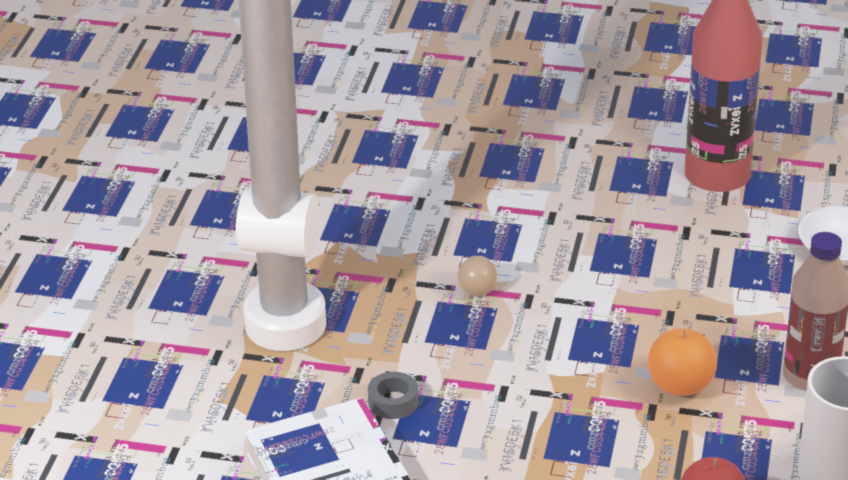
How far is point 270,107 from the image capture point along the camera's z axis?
6.842 ft

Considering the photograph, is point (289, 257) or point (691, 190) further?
point (691, 190)

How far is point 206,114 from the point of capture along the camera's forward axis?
260.1 cm

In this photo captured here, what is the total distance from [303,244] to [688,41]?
75.7 centimetres

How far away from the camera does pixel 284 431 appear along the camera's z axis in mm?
2101

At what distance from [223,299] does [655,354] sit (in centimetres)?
47.8

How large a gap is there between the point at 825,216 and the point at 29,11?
3.541ft

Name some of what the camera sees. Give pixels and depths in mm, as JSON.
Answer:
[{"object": "bottle", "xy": [816, 310], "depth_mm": 2115}]

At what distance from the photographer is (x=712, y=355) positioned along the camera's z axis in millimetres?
2152

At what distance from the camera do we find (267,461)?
81.39 inches

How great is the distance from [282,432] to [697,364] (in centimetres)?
41.6

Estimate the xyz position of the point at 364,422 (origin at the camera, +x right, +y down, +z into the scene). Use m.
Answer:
(-0.058, 0.179, 2.109)

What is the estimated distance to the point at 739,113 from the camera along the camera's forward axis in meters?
2.392

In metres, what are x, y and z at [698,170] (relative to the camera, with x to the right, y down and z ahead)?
(0.312, -0.079, 2.448)

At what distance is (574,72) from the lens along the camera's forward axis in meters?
2.658

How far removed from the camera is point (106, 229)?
2.420 m

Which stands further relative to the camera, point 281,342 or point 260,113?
point 281,342

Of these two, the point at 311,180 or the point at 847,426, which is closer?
the point at 847,426
